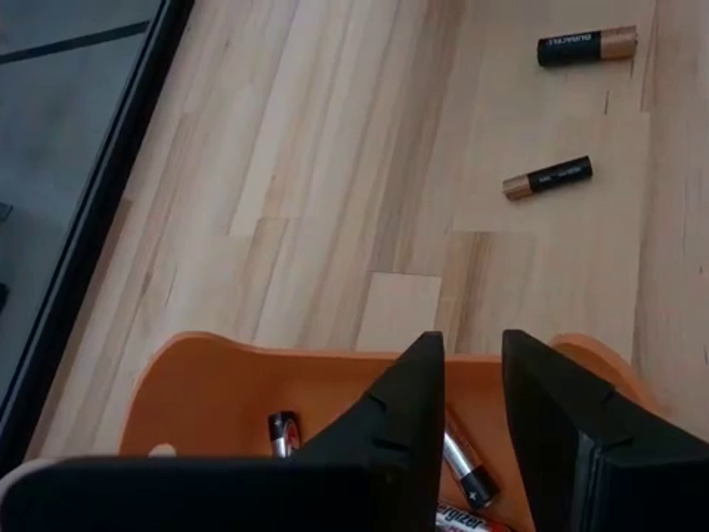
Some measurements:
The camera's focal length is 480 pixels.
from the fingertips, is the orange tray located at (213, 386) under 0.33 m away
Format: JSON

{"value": true}

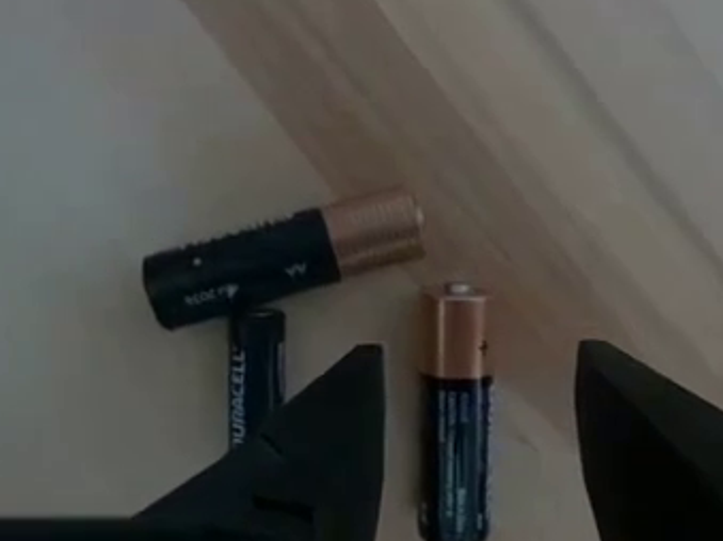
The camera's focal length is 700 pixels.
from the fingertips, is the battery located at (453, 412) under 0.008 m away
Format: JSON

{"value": false}

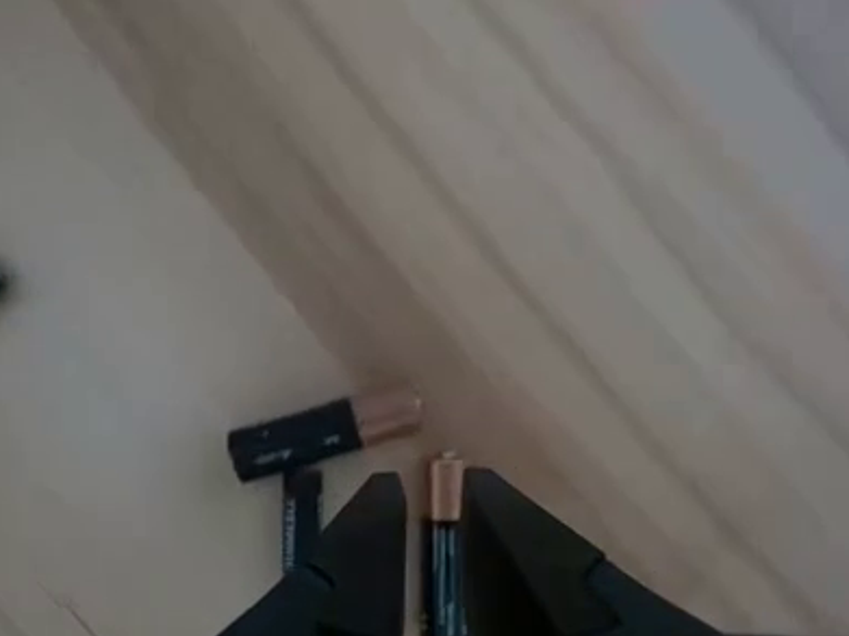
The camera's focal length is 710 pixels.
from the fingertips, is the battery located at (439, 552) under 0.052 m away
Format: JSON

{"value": false}

